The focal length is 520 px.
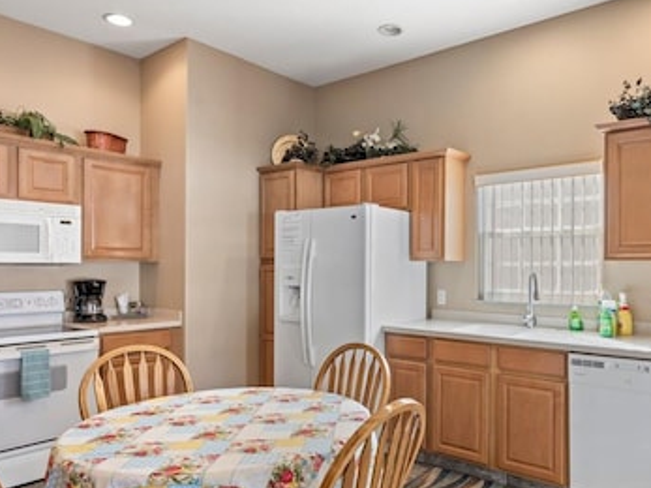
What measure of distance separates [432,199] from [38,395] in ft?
9.30

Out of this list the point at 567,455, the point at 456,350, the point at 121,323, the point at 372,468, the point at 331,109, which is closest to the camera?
the point at 372,468

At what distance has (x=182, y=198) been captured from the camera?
4.25 meters

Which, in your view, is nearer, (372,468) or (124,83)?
(372,468)

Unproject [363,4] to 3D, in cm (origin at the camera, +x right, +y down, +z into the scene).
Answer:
(28, -159, 355)

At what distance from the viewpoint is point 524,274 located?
143 inches

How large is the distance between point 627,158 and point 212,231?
10.1ft

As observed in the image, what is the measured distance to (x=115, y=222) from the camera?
4.30 meters

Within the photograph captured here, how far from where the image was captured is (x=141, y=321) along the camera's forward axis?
13.5 feet

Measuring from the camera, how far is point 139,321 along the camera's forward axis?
411cm

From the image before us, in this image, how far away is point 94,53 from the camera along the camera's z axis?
179 inches

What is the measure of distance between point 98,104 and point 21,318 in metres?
1.73

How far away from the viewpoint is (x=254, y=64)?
4.71 metres

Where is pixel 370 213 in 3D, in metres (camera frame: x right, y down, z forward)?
(0.33, -0.21, 3.60)

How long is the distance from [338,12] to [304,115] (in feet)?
4.96

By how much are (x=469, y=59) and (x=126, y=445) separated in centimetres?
352

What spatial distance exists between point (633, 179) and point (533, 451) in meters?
1.70

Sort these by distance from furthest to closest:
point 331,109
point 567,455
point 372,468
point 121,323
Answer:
point 331,109
point 121,323
point 567,455
point 372,468

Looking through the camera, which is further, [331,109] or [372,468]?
[331,109]

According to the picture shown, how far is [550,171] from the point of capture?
11.3 feet

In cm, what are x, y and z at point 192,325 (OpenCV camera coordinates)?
(-98, 63, 421)

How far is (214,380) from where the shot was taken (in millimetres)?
4300
